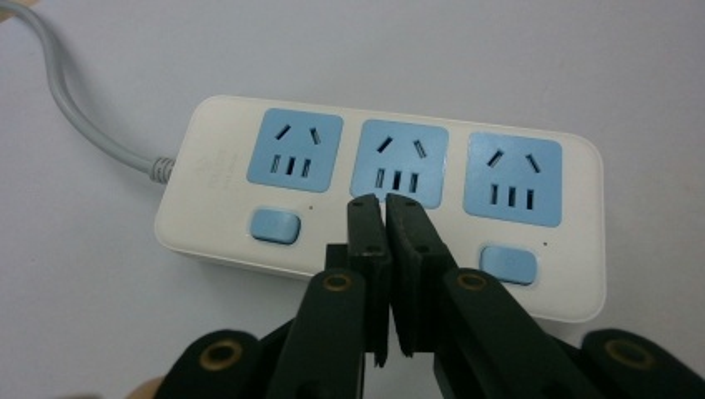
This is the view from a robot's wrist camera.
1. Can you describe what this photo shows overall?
A white power strip with blue socket panels and blue buttons lies on a pale surface, with a grey cord running off to the upper left. The black jaws of a gripper reach in from the bottom and cover part of the strip.
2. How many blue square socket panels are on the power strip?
Three
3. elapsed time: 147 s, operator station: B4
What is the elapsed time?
147 s
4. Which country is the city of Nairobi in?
Nairobi is in Kenya.
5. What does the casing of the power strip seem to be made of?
Plastic
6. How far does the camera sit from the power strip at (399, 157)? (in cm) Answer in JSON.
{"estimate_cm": 14.0}
